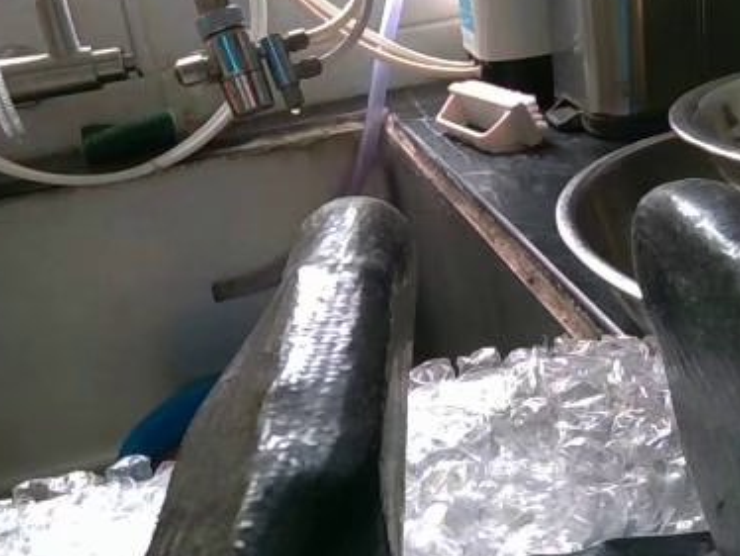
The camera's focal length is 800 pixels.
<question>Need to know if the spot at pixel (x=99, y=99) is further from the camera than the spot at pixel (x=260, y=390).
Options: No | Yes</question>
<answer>Yes</answer>
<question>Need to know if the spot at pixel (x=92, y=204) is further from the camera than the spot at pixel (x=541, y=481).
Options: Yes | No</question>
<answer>Yes</answer>
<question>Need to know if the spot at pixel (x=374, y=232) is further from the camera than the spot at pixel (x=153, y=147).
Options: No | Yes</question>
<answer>No</answer>
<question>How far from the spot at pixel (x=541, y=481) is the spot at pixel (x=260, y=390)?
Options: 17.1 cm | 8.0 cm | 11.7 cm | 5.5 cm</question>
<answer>8.0 cm</answer>
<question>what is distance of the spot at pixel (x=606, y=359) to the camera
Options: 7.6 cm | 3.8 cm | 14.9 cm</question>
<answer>14.9 cm</answer>
